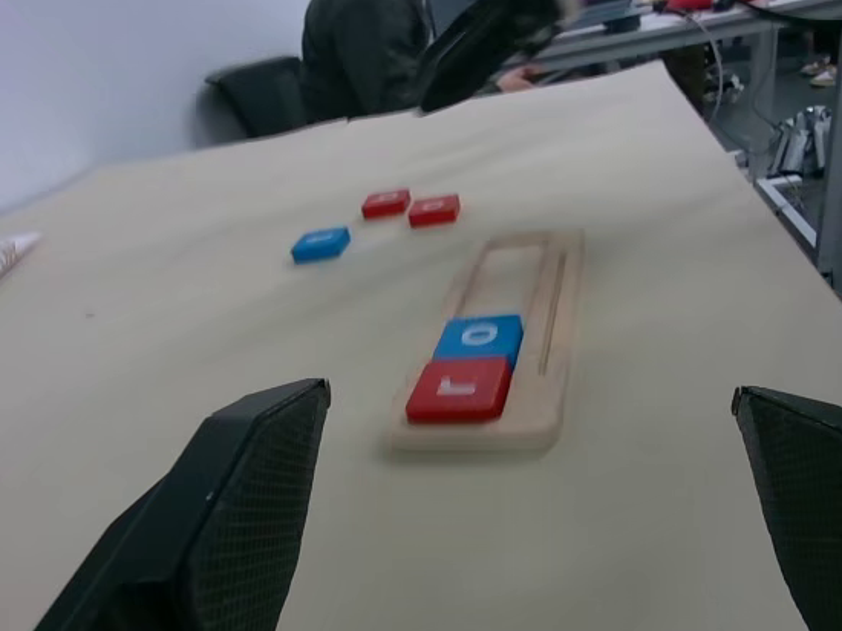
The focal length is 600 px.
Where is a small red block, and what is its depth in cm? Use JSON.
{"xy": [456, 392], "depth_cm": 20.6}
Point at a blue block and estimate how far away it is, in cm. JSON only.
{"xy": [467, 336], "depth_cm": 23.6}
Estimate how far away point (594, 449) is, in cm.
19.2
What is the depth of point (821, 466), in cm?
7.7
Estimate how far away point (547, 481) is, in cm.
18.4
